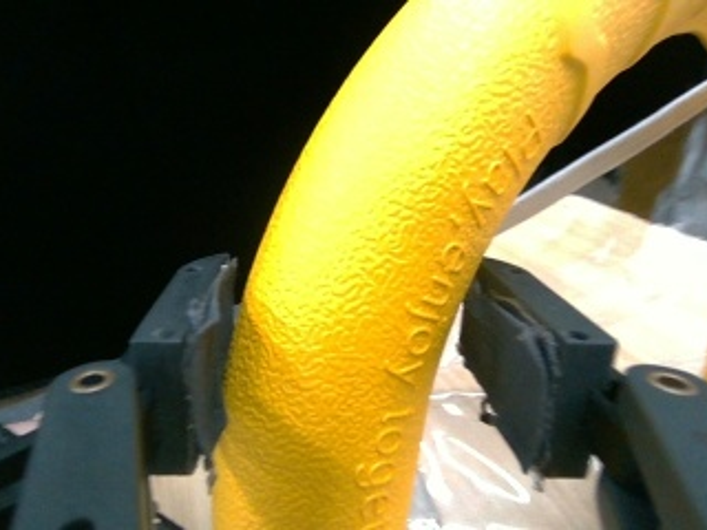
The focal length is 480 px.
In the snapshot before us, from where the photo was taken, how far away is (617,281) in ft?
1.393

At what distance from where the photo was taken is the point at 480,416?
0.328 metres

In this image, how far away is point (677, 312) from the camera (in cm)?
38.7

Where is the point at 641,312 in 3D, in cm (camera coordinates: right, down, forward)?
(22.2, 3.7, 39.2)

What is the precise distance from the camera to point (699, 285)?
407 millimetres

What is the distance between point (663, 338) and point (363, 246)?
36.7cm

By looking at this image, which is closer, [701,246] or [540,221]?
[701,246]

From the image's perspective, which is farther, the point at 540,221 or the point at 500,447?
the point at 540,221

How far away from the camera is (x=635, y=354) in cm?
35.8

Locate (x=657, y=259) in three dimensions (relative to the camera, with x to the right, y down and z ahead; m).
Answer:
(0.261, -0.005, 0.440)

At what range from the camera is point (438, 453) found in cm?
30.9

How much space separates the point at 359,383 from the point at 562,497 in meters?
0.248

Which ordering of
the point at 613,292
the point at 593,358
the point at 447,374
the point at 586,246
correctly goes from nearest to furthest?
the point at 593,358 < the point at 447,374 < the point at 613,292 < the point at 586,246

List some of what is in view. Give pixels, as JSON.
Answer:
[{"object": "ring", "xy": [372, 308]}]

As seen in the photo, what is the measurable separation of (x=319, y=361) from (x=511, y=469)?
0.257 m

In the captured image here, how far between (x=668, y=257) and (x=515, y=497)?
11.04 inches

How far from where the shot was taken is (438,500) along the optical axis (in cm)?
28.3

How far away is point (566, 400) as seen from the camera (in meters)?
0.075
